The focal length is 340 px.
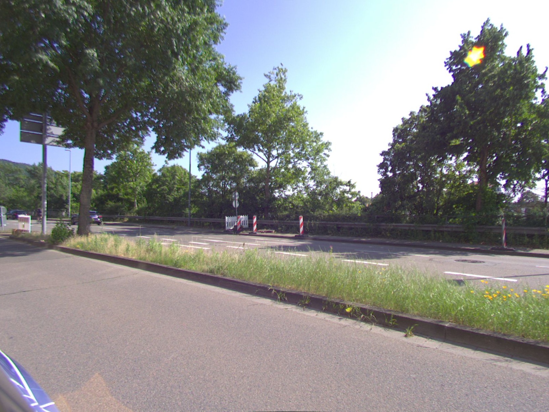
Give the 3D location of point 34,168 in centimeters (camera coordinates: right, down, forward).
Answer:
(-4177, -631, 6172)

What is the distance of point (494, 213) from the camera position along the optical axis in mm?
16339

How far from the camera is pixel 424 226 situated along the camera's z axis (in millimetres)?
17367

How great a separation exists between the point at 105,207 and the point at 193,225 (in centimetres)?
1790

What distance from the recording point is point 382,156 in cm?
2105

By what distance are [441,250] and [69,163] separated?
55.2 m

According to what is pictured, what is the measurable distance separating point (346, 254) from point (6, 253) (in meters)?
12.2

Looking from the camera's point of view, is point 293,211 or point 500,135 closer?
point 500,135

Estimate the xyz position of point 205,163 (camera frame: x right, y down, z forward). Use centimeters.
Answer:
(-665, -395, 3322)

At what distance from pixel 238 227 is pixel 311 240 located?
720cm

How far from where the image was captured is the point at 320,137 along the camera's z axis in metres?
28.6

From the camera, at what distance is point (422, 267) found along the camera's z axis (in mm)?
9126

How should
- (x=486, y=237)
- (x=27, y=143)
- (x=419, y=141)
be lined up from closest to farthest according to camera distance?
(x=486, y=237) < (x=419, y=141) < (x=27, y=143)

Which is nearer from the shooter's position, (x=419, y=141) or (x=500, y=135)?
(x=500, y=135)

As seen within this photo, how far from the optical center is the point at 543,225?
13.9m

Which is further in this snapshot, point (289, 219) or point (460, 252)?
point (289, 219)

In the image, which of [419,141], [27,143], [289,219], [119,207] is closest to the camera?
[419,141]

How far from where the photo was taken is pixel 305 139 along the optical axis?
86.8 feet

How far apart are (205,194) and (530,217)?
27.2 m

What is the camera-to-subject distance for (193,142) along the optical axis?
51.0 feet

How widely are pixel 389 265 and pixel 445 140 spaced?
9.75 m

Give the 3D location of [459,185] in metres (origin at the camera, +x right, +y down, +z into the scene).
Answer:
(10.85, -1.17, 19.53)

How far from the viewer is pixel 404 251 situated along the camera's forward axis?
1433 centimetres
